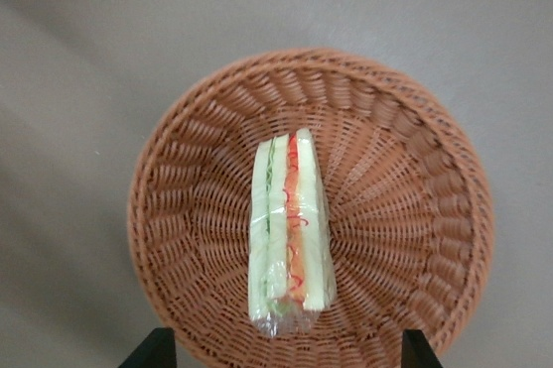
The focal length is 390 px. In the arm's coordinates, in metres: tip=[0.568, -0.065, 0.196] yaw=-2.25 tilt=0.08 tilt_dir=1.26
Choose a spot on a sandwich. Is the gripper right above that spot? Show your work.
Sandwich: at (289, 233)
Spot straight below the gripper: (310, 267)
Offset right in the picture ≈ -0.015 m
Offset up in the picture ≈ 0.019 m
Picture right, in the arm's axes = (cos(yaw), sin(yaw)) = (cos(-2.25), sin(-2.25)) = (-0.628, -0.778)
Picture up, in the arm's axes = (-sin(yaw), cos(yaw)) = (0.778, -0.628)
Move = offset right × picture right + offset up × picture up = -0.015 × (-0.628, -0.778) + 0.019 × (0.778, -0.628) = (0.024, 0.000) m
New position = tip + move = (0.568, -0.065) + (0.024, 0.000) = (0.592, -0.065) m
Distance to move = √(0.024² + 0.000²) = 0.024 m
Lined up (within 0.02 m)? 0.024 ≥ 0.02, so no
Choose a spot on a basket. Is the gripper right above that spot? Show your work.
Basket: at (416, 217)
Spot straight below the gripper: (310, 267)
Offset right in the picture ≈ 0.084 m
Offset up in the picture ≈ 0.011 m
Picture right, in the arm's axes = (cos(yaw), sin(yaw)) = (cos(-2.25), sin(-2.25)) = (-0.628, -0.778)
Picture up, in the arm's axes = (-sin(yaw), cos(yaw)) = (0.778, -0.628)
Move = offset right × picture right + offset up × picture up = 0.084 × (-0.628, -0.778) + 0.011 × (0.778, -0.628) = (-0.044, -0.072) m
New position = tip + move = (0.568, -0.065) + (-0.044, -0.072) = (0.524, -0.137) m
Distance to move = √((-0.044)² + (-0.072)²) = 0.084 m
Lined up (within 0.02 m)? 0.084 ≥ 0.02, so no
